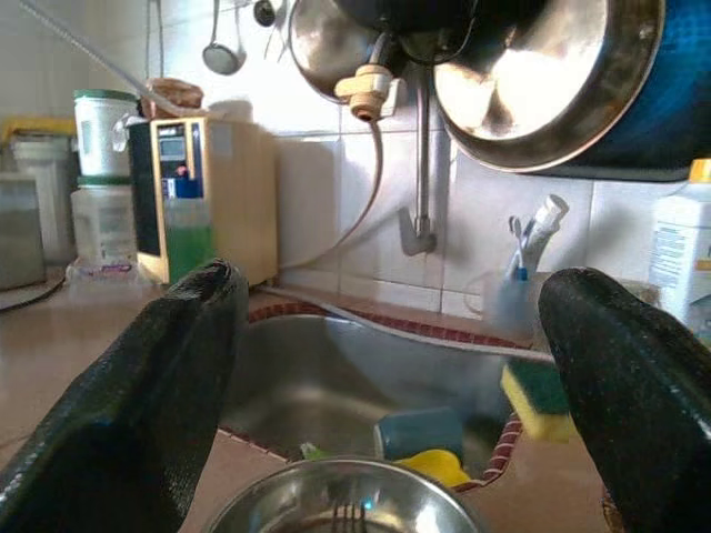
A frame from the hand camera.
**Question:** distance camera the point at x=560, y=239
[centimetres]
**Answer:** 60.2

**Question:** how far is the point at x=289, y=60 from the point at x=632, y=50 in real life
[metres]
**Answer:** 0.544

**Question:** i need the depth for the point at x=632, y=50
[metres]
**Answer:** 0.462

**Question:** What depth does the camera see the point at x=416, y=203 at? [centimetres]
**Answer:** 70.4

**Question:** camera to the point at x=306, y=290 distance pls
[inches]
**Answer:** 32.1

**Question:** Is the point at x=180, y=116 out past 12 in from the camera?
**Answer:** Yes.

